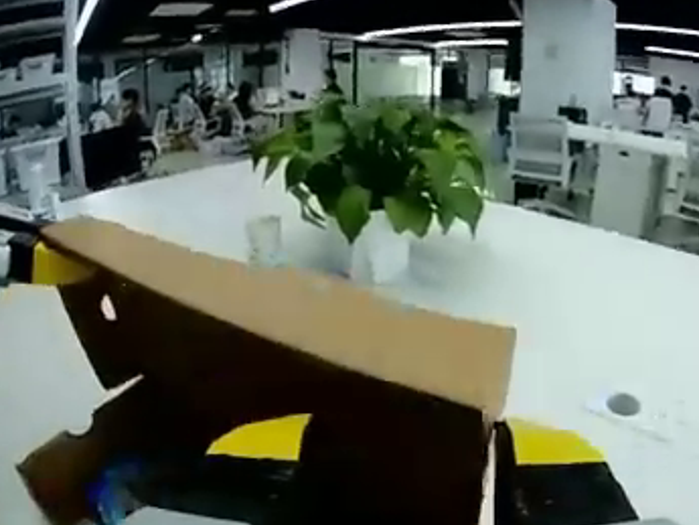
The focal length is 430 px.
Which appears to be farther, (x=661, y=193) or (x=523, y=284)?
(x=661, y=193)

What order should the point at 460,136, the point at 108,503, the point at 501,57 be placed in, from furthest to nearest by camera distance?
1. the point at 501,57
2. the point at 460,136
3. the point at 108,503

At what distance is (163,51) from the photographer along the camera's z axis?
519.1cm

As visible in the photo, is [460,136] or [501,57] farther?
[501,57]

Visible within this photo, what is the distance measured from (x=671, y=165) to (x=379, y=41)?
14.246 ft

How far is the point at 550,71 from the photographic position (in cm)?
463.4

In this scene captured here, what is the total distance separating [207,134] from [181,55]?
1455mm

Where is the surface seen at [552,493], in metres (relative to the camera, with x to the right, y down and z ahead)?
(0.037, 0.047, 0.068)

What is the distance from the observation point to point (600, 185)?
8.730 feet

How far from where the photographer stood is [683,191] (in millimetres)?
2260

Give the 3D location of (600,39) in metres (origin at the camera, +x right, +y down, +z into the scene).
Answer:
(3.151, -2.818, 4.222)

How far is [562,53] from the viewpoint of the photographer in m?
4.45

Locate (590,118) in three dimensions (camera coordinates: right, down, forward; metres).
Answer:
(2.965, -1.757, 4.482)

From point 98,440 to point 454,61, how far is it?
585.4 cm

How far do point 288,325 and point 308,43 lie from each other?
257.92 inches

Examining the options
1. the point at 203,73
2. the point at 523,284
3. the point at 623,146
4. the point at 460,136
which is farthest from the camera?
the point at 203,73

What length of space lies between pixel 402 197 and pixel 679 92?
6.18 m

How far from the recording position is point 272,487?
0.242 ft

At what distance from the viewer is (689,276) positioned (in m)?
0.64

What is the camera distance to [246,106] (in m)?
5.46

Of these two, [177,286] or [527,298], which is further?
[527,298]

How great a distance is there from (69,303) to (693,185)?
3213 mm

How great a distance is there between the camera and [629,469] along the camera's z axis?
30.8 cm
